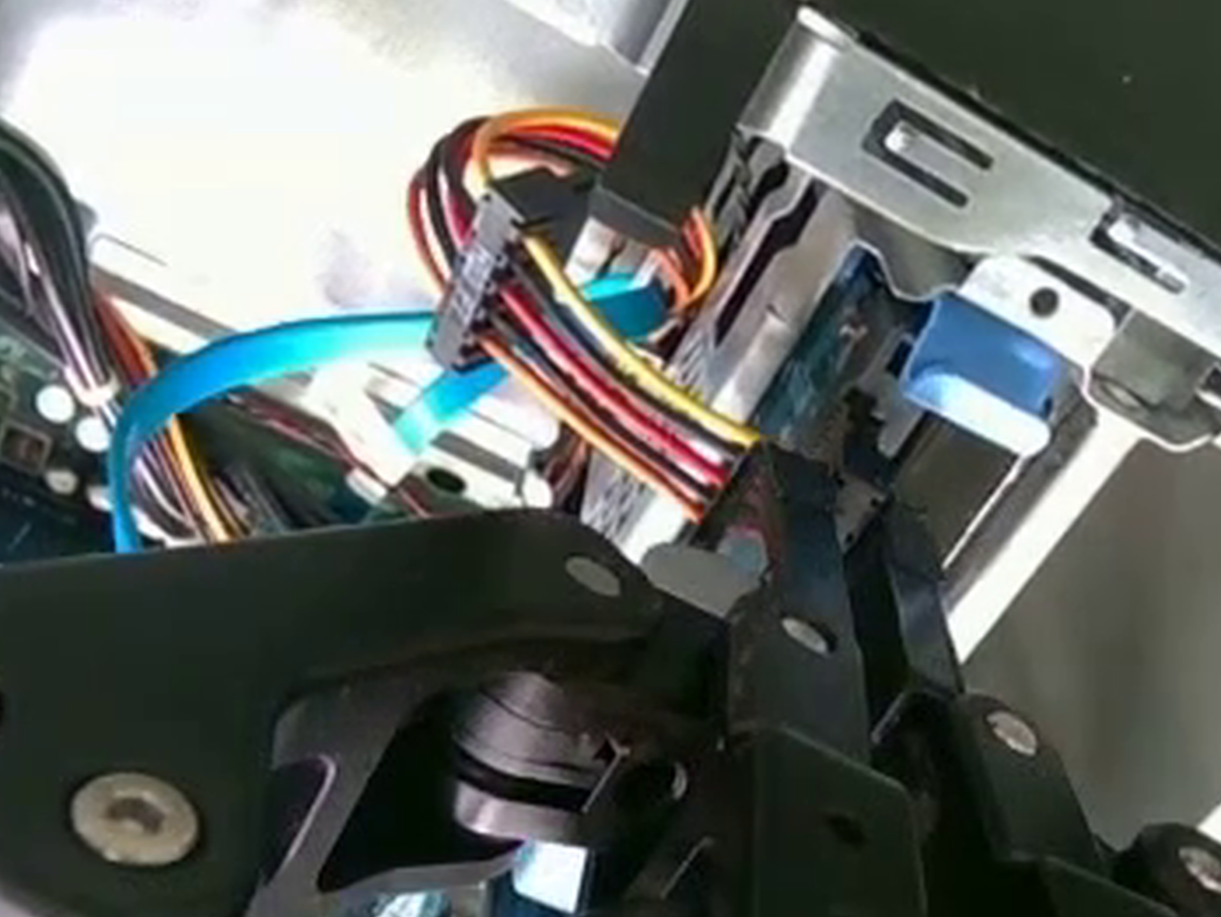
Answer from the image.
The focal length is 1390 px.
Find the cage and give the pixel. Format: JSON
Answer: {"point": [1187, 288]}
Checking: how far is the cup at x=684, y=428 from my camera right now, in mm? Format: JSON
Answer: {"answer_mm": null}
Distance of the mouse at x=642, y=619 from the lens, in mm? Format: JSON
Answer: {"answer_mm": null}
